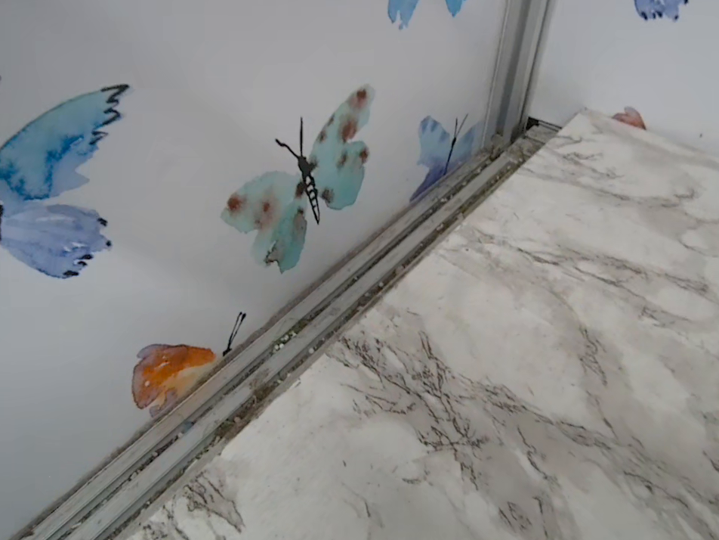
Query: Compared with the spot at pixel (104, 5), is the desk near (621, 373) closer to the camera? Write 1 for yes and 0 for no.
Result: 0
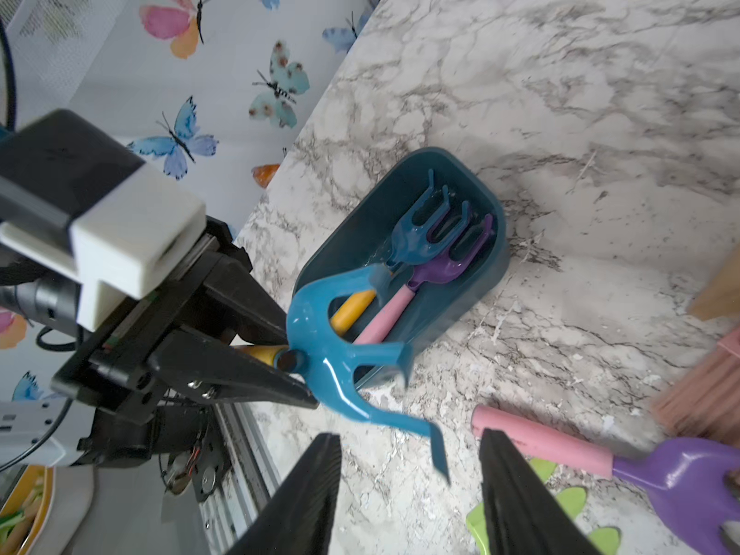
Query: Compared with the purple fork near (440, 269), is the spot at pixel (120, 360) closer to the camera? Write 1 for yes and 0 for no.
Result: 1
